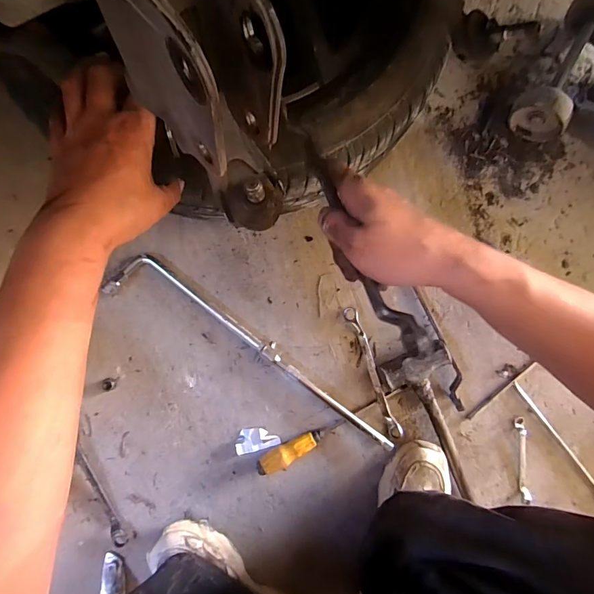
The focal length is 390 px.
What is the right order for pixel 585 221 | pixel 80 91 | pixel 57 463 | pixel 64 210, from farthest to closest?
pixel 585 221
pixel 80 91
pixel 64 210
pixel 57 463

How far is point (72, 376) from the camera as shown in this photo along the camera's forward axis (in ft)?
0.788

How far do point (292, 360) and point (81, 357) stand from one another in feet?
1.270

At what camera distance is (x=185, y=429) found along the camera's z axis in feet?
1.936

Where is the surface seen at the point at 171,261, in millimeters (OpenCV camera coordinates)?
(-192, -54, 592)

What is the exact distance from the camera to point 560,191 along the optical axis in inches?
25.80

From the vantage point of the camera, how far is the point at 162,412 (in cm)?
58.9

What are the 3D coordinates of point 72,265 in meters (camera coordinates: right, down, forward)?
(-0.137, -0.019, 0.238)

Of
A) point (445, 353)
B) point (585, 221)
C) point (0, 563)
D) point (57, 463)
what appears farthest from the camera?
point (585, 221)

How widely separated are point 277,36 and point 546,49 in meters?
0.771

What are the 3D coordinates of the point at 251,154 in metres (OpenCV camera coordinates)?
(-0.038, -0.120, 0.324)

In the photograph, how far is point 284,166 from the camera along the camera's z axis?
438 millimetres

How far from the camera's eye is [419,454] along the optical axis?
57.4 centimetres

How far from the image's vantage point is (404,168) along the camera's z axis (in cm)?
63.4

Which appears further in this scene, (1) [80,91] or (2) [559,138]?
(2) [559,138]

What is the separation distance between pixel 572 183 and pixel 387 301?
1.253 feet

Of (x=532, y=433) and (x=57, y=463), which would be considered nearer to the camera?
(x=57, y=463)

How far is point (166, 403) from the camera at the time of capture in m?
0.589

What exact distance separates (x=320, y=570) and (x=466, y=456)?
0.966 ft

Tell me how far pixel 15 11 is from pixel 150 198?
0.494 feet

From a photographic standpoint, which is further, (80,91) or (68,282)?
(80,91)

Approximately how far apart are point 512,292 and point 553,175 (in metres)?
0.538

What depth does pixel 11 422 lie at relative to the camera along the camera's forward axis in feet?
0.680
